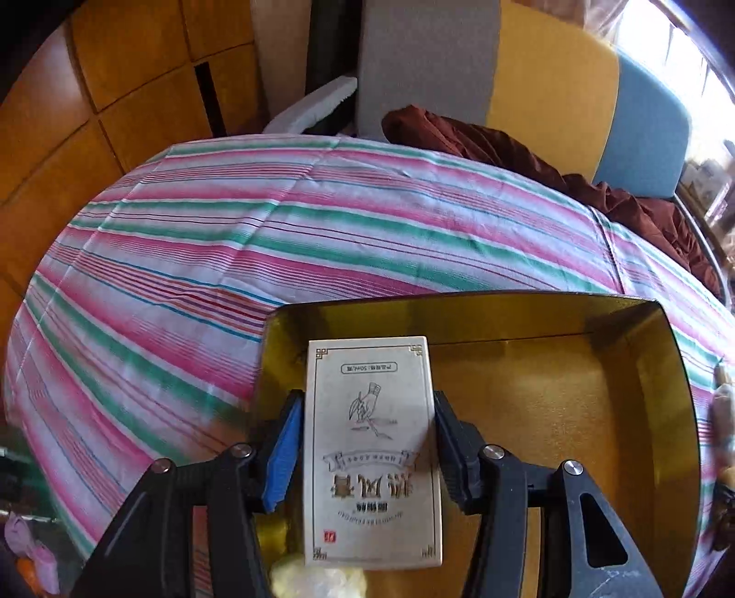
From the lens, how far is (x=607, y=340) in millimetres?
165

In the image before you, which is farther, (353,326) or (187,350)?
(187,350)

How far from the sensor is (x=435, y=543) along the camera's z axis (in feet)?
0.227

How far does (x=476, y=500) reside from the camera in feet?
0.199

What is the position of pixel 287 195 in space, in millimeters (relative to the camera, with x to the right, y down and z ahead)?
(-78, -126, 253)

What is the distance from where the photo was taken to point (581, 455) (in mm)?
129

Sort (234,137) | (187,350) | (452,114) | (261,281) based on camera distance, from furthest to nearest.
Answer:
(452,114)
(234,137)
(261,281)
(187,350)

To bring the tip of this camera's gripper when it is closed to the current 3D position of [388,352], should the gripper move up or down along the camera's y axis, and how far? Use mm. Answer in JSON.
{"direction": "up", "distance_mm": 23}

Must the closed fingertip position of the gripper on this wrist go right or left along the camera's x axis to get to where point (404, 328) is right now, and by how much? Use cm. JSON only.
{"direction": "right", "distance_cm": 2.1}

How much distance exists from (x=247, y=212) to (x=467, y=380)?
9.52 inches

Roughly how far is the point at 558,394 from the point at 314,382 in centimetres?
15.7

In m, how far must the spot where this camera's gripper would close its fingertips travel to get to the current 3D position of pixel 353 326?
0.035

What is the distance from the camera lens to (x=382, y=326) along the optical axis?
5.76 inches

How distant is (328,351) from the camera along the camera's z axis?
0.353ft

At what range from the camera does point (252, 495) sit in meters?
0.060

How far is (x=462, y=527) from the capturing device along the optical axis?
0.117 metres

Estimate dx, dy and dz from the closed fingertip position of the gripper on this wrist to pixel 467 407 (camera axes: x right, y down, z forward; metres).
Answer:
(0.059, 0.015, 0.021)

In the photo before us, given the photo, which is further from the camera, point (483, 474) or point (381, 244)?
point (381, 244)

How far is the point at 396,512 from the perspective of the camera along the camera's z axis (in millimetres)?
76

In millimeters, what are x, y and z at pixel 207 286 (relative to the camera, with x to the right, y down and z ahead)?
(-128, -28, 201)

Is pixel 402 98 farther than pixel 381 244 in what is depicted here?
Yes

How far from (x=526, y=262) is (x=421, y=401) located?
6.96 inches

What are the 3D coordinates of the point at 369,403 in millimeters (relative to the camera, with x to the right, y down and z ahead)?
(1, 29, 97)

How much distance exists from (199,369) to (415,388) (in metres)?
0.149

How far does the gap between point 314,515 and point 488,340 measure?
14.3cm

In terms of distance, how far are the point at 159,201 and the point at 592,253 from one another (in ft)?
1.708

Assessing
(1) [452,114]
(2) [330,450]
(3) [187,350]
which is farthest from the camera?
(1) [452,114]
